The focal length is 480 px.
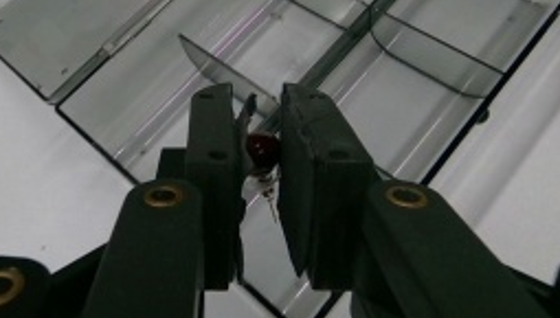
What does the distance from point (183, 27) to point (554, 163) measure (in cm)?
17.0

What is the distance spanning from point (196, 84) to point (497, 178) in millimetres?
134

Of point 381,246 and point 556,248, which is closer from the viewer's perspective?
point 381,246

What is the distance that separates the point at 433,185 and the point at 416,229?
13.5 cm

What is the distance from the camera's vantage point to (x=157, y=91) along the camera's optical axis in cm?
22.5

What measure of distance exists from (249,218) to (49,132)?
10.9 cm

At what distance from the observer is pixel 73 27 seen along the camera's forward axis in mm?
247

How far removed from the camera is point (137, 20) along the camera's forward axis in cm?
18.7

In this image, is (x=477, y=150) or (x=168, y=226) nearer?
(x=168, y=226)

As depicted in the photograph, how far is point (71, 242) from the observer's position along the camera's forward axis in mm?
200

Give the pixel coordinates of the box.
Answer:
(438, 23)

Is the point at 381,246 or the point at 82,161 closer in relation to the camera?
the point at 381,246

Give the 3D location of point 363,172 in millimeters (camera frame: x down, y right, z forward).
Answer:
(2, 13, 81)

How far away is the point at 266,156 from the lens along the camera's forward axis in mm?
103

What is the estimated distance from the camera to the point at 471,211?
0.19 m

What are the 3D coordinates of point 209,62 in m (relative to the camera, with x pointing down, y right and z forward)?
(-0.043, -0.032, 0.208)

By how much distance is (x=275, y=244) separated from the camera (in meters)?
0.19

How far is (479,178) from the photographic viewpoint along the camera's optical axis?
19.8 cm
